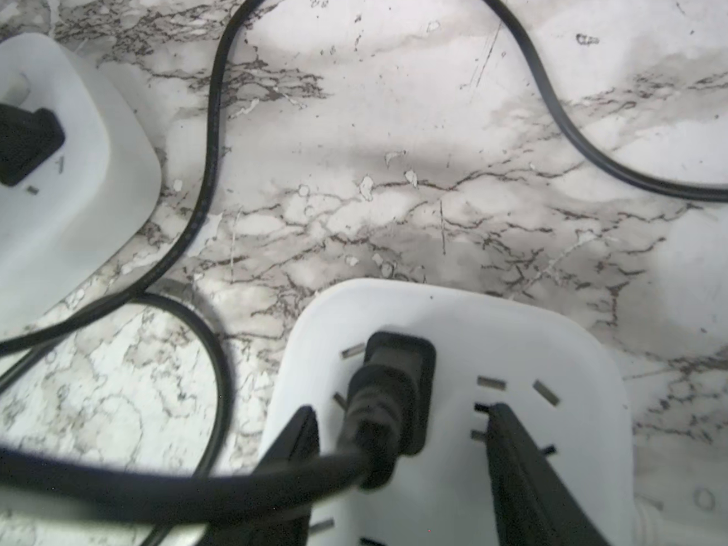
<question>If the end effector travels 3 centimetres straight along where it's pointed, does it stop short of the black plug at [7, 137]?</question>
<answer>yes</answer>
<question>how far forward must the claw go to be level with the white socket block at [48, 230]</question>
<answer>around 2.2 inches</answer>
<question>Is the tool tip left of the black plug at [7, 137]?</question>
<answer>no</answer>
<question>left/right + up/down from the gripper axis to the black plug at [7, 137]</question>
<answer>5.6 inches to the left and 2.1 inches up</answer>
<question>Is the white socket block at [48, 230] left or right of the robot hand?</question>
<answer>left</answer>
